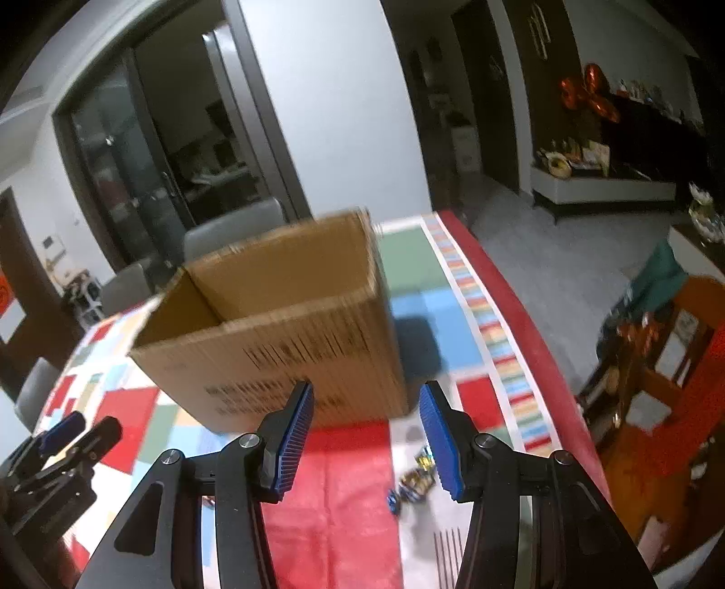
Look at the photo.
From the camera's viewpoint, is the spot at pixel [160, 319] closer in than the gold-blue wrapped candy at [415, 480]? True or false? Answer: false
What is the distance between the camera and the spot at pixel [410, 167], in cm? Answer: ~119.3 centimetres
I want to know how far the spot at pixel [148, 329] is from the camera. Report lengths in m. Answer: ~0.216 metres
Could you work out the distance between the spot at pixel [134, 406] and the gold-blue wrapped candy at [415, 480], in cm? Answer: ~48.0 centimetres
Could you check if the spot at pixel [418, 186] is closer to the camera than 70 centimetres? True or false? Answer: false
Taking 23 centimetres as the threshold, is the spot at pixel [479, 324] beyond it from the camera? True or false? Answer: true
